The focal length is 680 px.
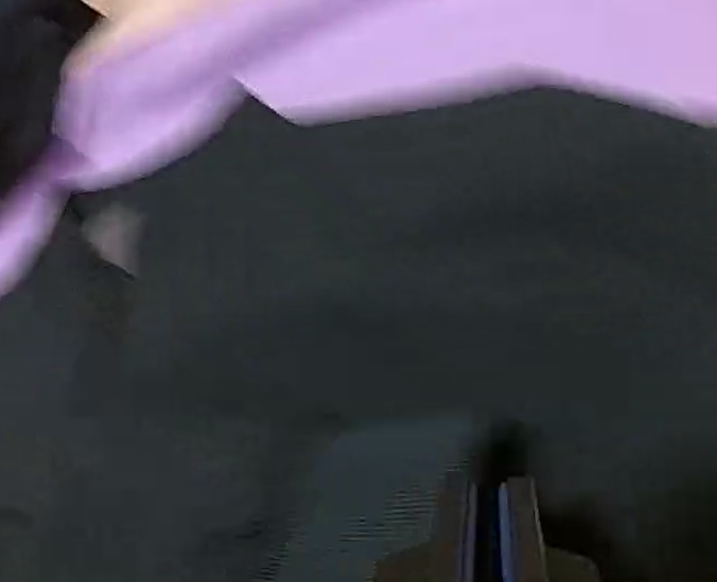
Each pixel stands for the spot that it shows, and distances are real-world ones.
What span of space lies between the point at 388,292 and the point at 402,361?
26mm

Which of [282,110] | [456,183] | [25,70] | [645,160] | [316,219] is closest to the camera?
[645,160]

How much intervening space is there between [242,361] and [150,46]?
309 mm

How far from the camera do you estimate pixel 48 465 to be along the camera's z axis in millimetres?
263

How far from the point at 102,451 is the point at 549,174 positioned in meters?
0.195

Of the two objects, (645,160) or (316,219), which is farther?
(316,219)

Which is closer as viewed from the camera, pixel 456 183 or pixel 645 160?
pixel 645 160

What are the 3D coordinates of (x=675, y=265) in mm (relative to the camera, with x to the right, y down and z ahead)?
(87, -8, 172)

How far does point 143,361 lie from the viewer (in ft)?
0.880

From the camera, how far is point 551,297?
18.1 cm

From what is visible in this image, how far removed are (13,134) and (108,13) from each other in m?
0.228

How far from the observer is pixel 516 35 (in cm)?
31.6

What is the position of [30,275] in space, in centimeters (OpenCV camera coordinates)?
(-21.2, -1.2, 39.8)

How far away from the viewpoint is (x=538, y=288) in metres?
0.184

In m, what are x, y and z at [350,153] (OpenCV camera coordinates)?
(-0.004, -0.059, 0.287)

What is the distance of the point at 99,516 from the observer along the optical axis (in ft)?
0.732

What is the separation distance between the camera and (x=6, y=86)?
19.48 inches

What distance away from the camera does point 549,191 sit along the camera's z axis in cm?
20.6

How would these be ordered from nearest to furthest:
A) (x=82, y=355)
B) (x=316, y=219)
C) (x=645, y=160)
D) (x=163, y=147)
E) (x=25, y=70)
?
(x=645, y=160)
(x=316, y=219)
(x=82, y=355)
(x=163, y=147)
(x=25, y=70)

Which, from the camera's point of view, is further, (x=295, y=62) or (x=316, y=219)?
(x=295, y=62)

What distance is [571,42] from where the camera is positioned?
28.9cm

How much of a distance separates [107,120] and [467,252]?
35.8 centimetres

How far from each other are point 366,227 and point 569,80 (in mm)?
113
